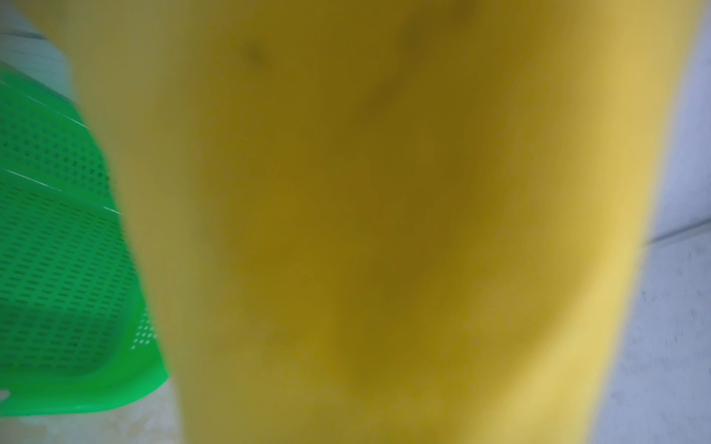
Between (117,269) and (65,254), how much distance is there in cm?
4.8

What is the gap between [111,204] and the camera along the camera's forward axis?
1.080 ft

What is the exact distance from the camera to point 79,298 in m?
0.28

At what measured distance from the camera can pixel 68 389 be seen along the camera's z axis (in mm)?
216

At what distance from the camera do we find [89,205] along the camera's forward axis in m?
0.32

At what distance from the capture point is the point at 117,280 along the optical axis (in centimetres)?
30.7

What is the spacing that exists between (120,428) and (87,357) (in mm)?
81

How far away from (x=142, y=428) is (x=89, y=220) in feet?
0.80

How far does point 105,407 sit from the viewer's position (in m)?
0.20

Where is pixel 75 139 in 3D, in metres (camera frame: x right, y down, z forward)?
(-0.329, -0.096, 0.289)

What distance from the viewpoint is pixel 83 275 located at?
0.29 metres

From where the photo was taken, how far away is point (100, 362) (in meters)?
0.27

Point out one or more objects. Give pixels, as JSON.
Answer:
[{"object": "shorts", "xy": [384, 231]}]

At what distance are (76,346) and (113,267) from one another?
0.09 metres

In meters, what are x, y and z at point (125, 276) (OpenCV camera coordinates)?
(-0.296, 0.059, 0.315)
